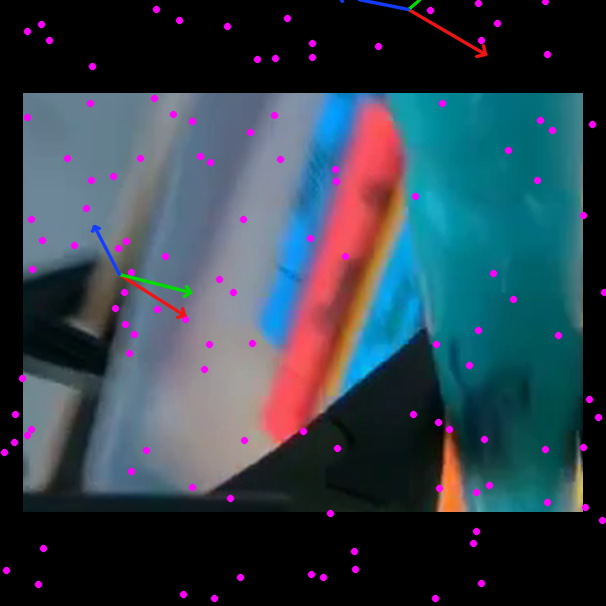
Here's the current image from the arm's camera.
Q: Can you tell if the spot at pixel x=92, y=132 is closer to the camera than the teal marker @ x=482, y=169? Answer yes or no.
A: No.
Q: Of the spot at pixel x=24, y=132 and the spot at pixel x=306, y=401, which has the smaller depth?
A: spot at pixel x=306, y=401
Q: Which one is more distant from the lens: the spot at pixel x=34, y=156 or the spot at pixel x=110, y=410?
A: spot at pixel x=34, y=156
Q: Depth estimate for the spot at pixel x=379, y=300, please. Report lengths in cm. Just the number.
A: 21.9
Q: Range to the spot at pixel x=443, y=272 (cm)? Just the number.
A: 6.9
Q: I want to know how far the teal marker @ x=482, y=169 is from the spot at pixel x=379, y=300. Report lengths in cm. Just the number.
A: 16.1
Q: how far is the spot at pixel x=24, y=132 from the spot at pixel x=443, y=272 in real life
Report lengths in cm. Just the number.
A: 145.4
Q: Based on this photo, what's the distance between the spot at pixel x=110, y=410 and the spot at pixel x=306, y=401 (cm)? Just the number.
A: 8.3
